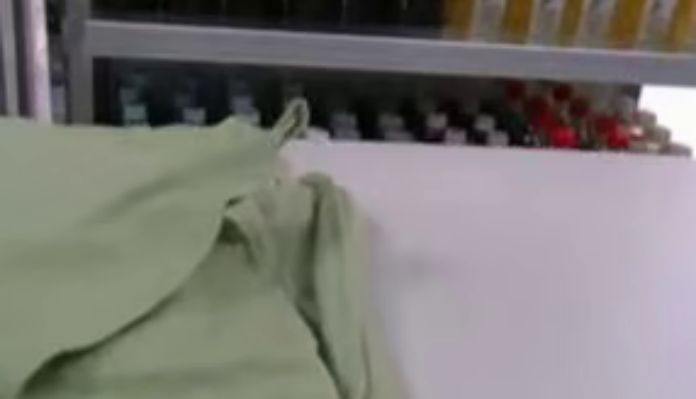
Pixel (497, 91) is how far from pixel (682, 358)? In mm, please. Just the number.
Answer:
995
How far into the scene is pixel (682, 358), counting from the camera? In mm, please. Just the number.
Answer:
305
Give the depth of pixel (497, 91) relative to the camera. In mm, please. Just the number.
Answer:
1268
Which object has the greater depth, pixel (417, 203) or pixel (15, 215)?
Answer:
pixel (417, 203)
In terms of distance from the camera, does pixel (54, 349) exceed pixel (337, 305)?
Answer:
nope
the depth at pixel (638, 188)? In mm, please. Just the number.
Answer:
460
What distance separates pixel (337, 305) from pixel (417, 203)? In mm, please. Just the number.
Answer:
122
